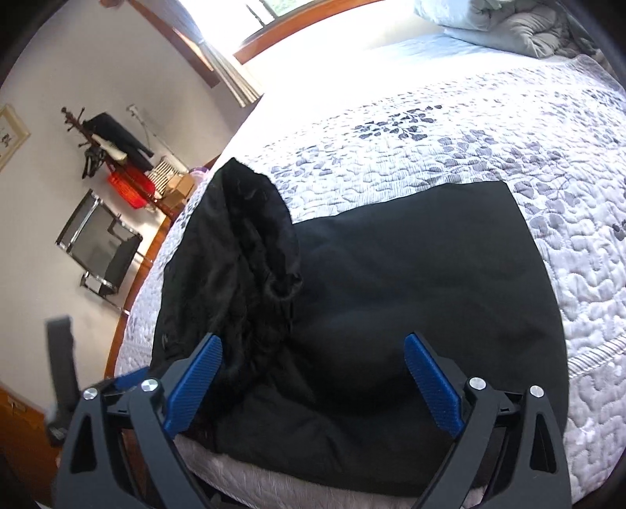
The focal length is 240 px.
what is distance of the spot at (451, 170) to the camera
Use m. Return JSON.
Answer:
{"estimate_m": 0.239}
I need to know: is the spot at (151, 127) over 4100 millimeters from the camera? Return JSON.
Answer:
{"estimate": false}
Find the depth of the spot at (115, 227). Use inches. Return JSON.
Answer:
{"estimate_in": 53.3}
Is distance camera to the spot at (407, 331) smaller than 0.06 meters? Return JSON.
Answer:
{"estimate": false}
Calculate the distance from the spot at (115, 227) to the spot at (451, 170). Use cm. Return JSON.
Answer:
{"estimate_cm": 202.0}
